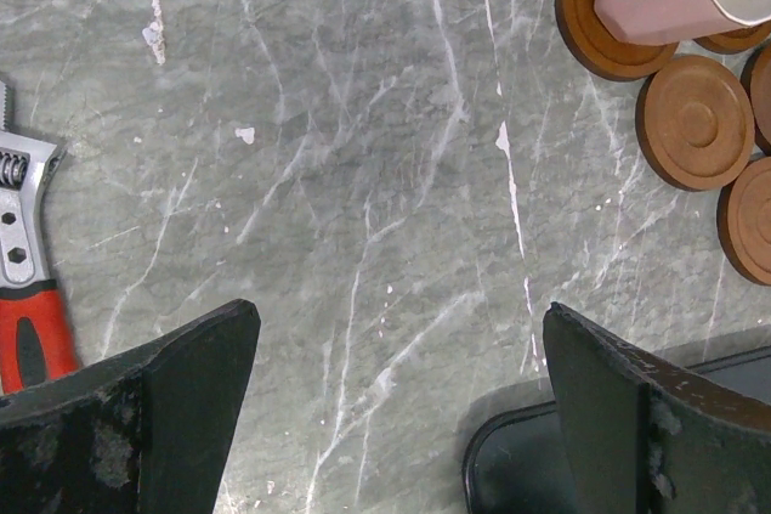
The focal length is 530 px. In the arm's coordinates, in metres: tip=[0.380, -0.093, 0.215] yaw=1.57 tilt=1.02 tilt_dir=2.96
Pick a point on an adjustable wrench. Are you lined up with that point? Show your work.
Adjustable wrench: at (3, 163)
Where the gripper would land if lowered vertically: (322, 307)
Offset right in the picture ~ -0.179 m
Offset up in the picture ~ 0.078 m
Picture right, in the arm's axes = (cos(yaw), sin(yaw)) = (cos(1.57), sin(1.57)) = (0.001, 1.000)
Picture up, in the arm's axes = (-sin(yaw), cos(yaw)) = (-1.000, 0.001)
Move = offset right * picture right + offset up * picture up = -0.179 * (0.001, 1.000) + 0.078 * (-1.000, 0.001) = (-0.078, -0.179) m
Goal = tip + move = (0.380, -0.093) + (-0.078, -0.179) = (0.302, -0.272) m
Distance to move = sqrt((-0.078)**2 + (-0.179)**2) = 0.195 m
Lined up (within 0.02 m)? 0.195 >= 0.02, so no
